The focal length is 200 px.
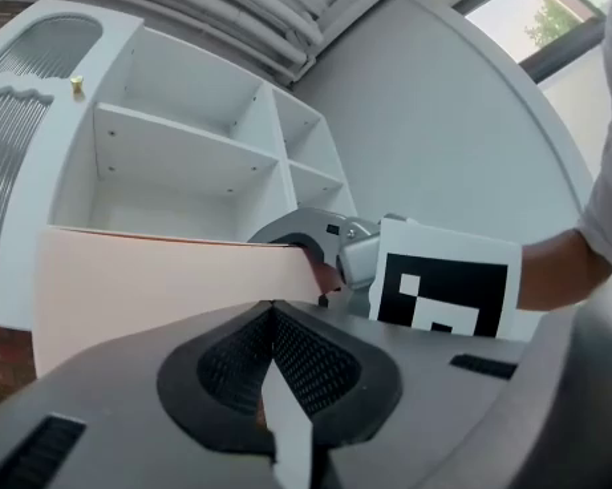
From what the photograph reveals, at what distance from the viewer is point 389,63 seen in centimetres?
81.2

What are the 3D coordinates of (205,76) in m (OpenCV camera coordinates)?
(-0.281, -0.483, 0.404)

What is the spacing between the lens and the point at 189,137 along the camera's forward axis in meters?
0.293

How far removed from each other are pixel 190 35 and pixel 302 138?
937mm

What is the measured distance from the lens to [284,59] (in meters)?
0.924

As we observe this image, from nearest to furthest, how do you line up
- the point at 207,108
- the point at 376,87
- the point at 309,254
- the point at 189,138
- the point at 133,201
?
the point at 309,254 → the point at 189,138 → the point at 133,201 → the point at 207,108 → the point at 376,87

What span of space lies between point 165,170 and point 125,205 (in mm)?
138

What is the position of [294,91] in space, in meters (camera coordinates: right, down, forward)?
(-0.054, -1.173, 1.264)

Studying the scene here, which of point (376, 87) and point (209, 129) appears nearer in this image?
point (209, 129)

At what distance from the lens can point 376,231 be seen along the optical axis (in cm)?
11.9

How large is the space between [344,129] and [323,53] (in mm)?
717

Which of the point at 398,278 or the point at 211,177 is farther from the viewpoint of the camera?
the point at 211,177

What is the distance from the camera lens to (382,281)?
0.323 feet

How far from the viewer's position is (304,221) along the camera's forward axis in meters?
0.163

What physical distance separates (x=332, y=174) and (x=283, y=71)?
91.2cm

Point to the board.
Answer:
[140,281]

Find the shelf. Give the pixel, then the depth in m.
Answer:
[179, 168], 0.370 m

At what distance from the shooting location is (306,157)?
2.486 feet

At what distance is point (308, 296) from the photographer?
0.148 metres
